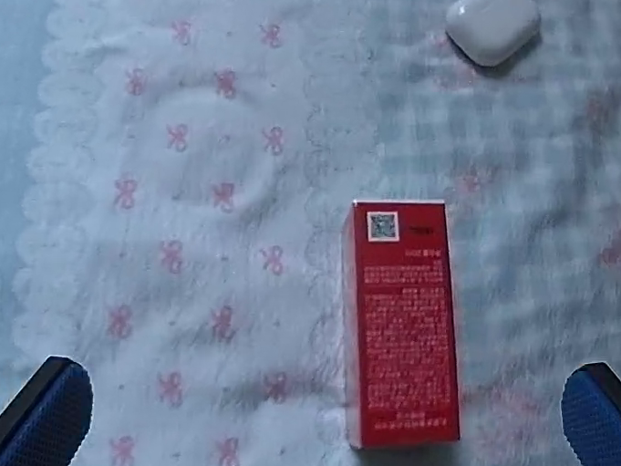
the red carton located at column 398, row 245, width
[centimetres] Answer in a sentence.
Side to side, the width of the red carton located at column 398, row 245 is about 4.4 centimetres.

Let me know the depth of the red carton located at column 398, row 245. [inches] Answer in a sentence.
Measured from the camera, the red carton located at column 398, row 245 is 9.0 inches away.

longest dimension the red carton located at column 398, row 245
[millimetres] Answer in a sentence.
End to end, the red carton located at column 398, row 245 spans about 100 millimetres.

